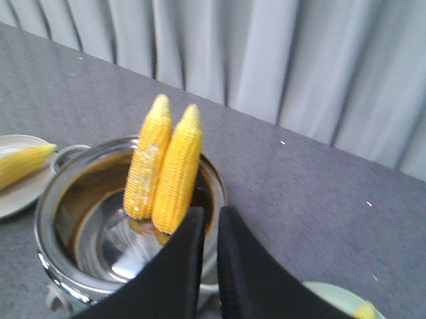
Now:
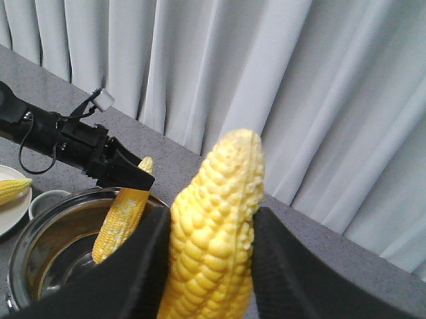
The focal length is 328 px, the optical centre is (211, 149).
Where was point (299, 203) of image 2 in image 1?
[342, 141]
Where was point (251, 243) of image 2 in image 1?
moved
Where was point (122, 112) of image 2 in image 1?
[138, 73]
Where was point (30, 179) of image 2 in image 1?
[55, 145]
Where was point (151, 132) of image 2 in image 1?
[170, 89]
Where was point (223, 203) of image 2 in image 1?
moved
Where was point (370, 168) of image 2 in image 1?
[424, 83]
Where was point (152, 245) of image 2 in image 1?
on the gripper
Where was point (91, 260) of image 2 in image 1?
[124, 214]
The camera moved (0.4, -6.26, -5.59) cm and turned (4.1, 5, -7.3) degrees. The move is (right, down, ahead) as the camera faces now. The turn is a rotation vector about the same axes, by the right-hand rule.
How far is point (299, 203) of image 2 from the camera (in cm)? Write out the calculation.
Same point in image 1: (342, 141)
Lens distortion: small
Without the rotation = (342, 141) rotated by (-4.1, -5, 7.3) degrees = (309, 179)
Parallax in y = 179 - 203 = -24 px
Pixels from centre = 179 - 149 = 30 px
Depth = (focal length · move down - pixels from centre · move ahead) / parallax = (328 · (-6.26) - 30 · (-5.59)) / (-24) = (-2053.28 - (-167.7)) / (-24) = -1885.58 / (-24) = 78.6 cm
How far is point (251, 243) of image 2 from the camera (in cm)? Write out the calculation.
Same point in image 1: it moved, so can't triangulate
Depth ≈ 10.3 cm
